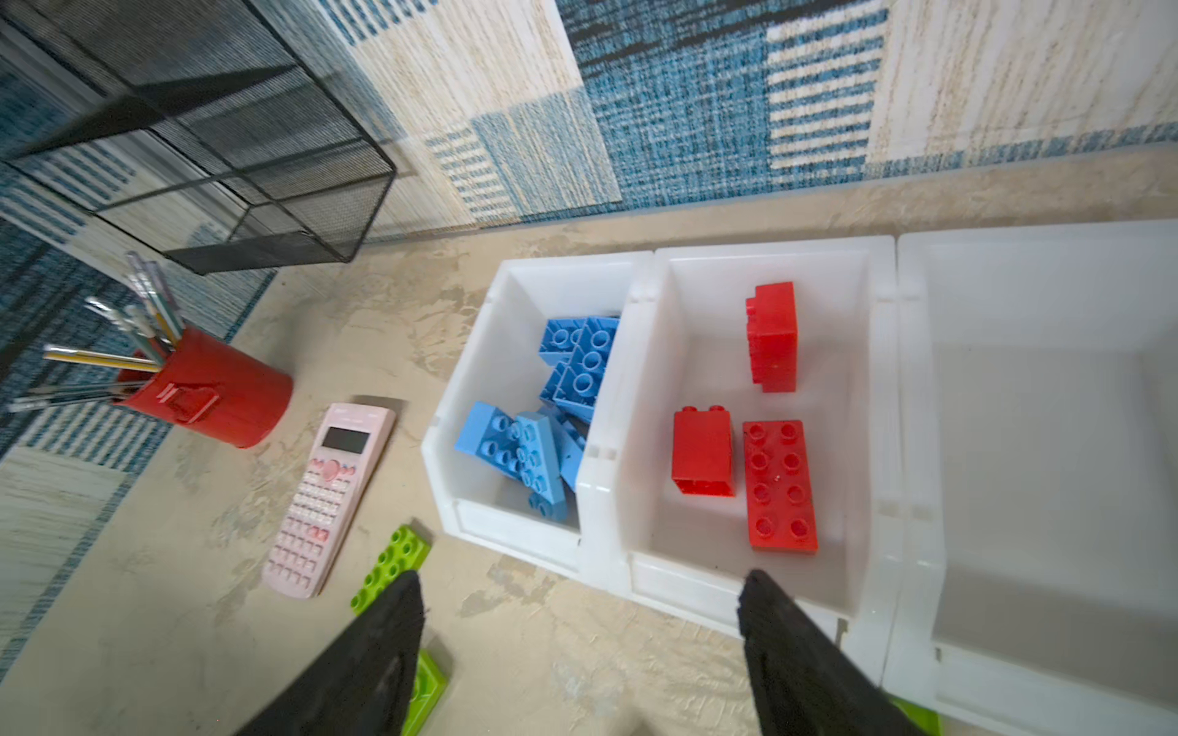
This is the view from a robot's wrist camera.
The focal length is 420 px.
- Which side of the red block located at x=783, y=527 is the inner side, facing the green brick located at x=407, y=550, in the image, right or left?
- left
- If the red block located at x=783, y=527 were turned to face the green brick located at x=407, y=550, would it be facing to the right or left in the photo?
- left
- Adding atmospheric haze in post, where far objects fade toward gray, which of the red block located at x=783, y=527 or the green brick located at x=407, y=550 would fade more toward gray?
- the green brick
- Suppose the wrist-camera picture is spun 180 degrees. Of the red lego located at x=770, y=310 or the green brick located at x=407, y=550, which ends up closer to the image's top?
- the green brick
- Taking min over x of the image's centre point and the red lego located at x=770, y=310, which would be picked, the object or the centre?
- the centre
